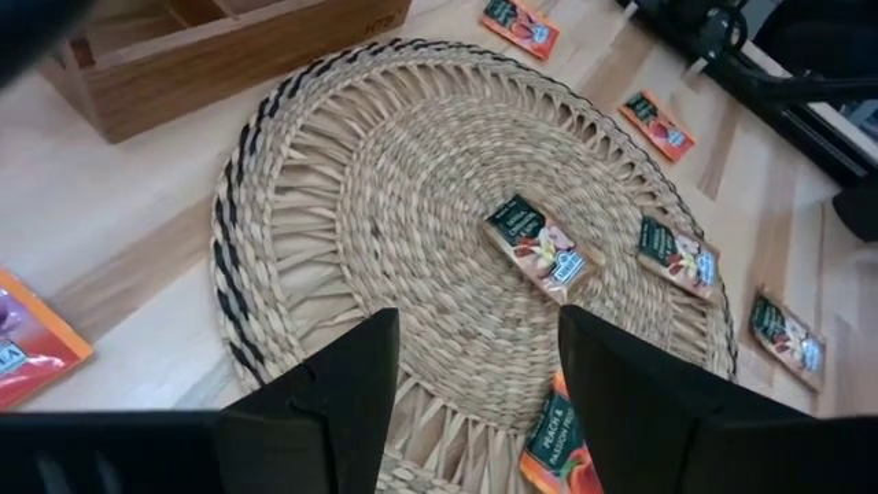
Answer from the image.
(1) For the red tea sachet near x=44, y=349, what's the left/right correction for the gripper?
(A) 0.174 metres to the left (B) 0.174 metres to the right
Solution: (A)
(2) How far ahead of your fingertips is the red tea sachet near x=44, y=349, counting only the way the gripper faces?
(A) 0.112 metres (B) 0.210 metres (C) 0.394 metres (D) 0.060 metres
Solution: (D)
(3) End effector frame, image vertical: up or down toward the red tea sachet near x=44, y=349?
(A) up (B) down
Solution: (B)
